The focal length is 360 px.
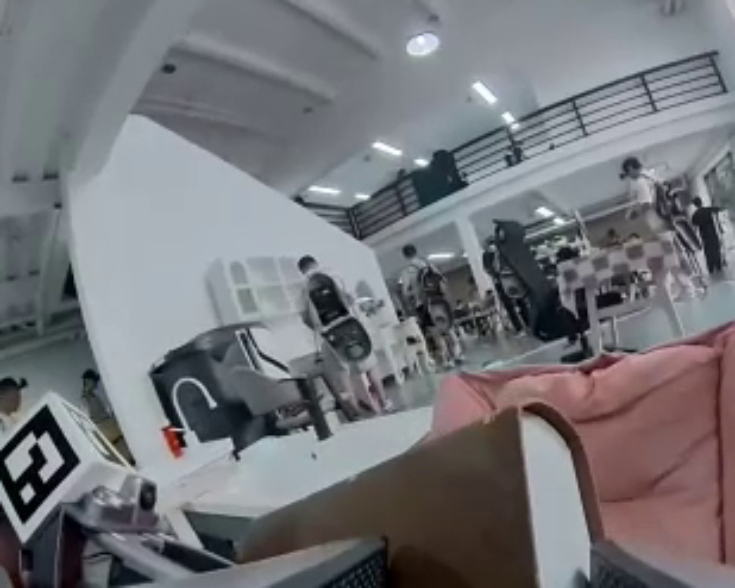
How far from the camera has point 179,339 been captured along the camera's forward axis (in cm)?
318.9

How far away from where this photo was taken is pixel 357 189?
7.88 meters

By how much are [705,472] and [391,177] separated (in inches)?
300.27

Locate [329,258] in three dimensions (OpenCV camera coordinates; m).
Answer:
(-0.509, -0.475, 5.047)

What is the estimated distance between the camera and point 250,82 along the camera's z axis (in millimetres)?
5958

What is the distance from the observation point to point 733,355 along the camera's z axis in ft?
1.00

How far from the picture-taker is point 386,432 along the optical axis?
826 millimetres

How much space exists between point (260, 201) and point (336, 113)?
3597 mm

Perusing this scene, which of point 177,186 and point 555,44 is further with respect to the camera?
point 555,44

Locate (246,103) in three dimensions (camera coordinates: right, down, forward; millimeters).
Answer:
(-2243, -3318, 6395)

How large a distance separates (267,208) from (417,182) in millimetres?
3632

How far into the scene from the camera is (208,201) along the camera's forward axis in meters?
3.92

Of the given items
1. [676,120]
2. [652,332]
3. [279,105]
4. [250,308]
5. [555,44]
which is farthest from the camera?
[279,105]

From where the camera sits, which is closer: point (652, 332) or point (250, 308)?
point (652, 332)

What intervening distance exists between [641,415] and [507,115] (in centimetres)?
686.4

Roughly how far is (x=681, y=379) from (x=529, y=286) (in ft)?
5.57

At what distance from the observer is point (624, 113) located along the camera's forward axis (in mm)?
4739

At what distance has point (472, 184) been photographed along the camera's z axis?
6.42 metres

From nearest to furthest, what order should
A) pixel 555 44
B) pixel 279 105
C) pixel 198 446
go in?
1. pixel 198 446
2. pixel 555 44
3. pixel 279 105

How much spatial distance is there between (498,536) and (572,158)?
260.15 inches

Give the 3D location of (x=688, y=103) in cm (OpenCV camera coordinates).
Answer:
(463.5, -336.5, 398.6)

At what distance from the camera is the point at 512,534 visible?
0.235ft

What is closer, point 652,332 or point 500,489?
point 500,489
